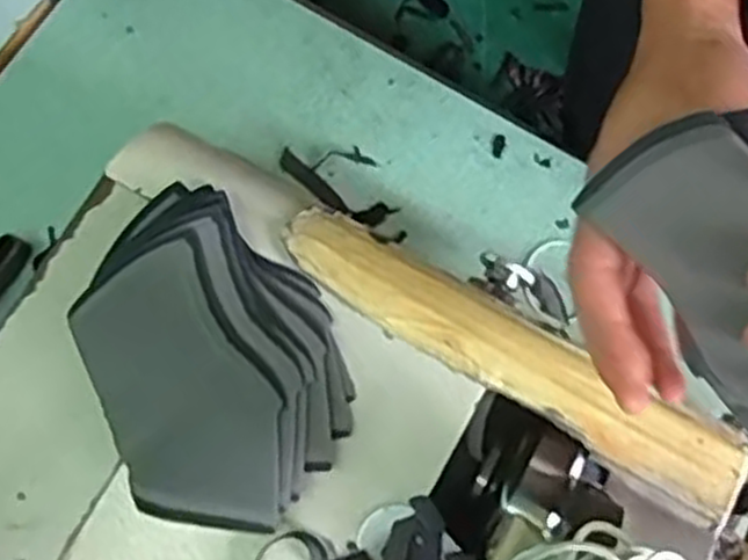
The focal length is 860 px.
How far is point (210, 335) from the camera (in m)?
0.395
